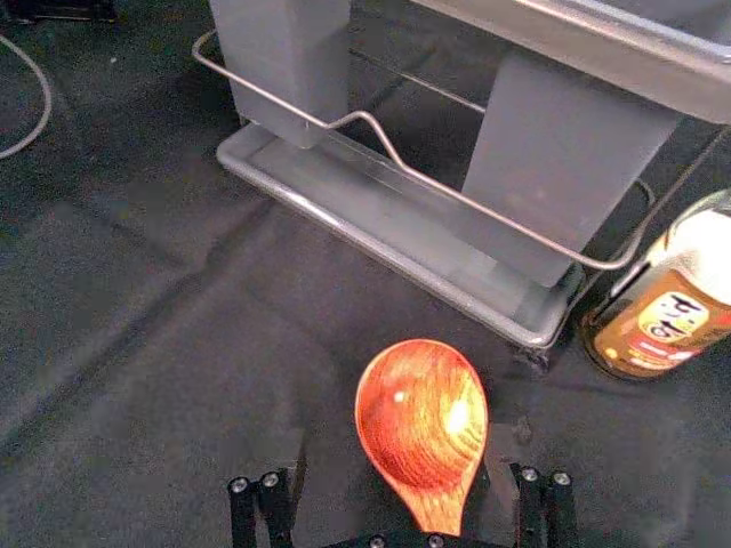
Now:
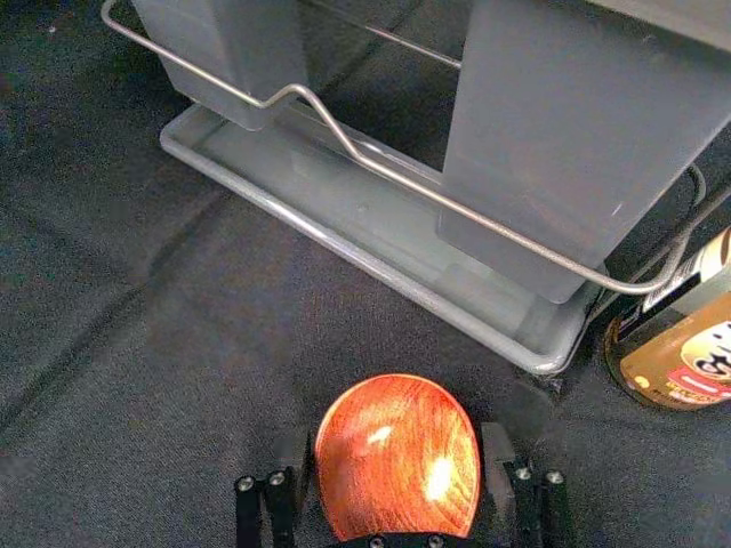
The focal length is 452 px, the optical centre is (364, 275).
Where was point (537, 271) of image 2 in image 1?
[532, 258]
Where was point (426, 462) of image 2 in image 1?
[442, 414]
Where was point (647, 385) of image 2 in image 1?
[615, 355]
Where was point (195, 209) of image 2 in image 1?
[244, 212]
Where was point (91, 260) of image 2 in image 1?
[155, 249]
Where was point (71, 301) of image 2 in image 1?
[139, 282]
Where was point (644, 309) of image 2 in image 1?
[611, 295]
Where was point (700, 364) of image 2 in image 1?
[653, 330]
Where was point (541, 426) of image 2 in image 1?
[533, 391]
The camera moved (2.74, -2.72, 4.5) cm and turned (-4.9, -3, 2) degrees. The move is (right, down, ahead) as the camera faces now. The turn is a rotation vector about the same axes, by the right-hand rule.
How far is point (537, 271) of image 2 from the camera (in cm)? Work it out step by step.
Same point in image 1: (532, 258)
Lens distortion: small
With the camera's turn undone = (532, 258) rotated by (4.9, 3, -2) degrees = (559, 212)
Parallax in y = 212 - 271 = -59 px
Pixels from centre = 212 - 275 = -63 px
Depth = (focal length * move down - pixels from centre * move ahead) / parallax = (452 * (-2.72) - (-63) * 4.5) / (-59) = (-1229.44 - (-283.5)) / (-59) = -945.94 / (-59) = 16.0 cm
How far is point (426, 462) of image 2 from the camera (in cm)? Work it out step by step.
Same point in image 1: (442, 414)
Lens distortion: small
With the camera's turn undone = (442, 414) rotated by (4.9, 3, -2) degrees = (469, 371)
Parallax in y = 371 - 462 = -91 px
Pixels from centre = 371 - 275 = 96 px
Depth = (focal length * move down - pixels from centre * move ahead) / parallax = (452 * (-2.72) - 96 * 4.5) / (-91) = (-1229.44 - 432) / (-91) = -1661.44 / (-91) = 18.3 cm
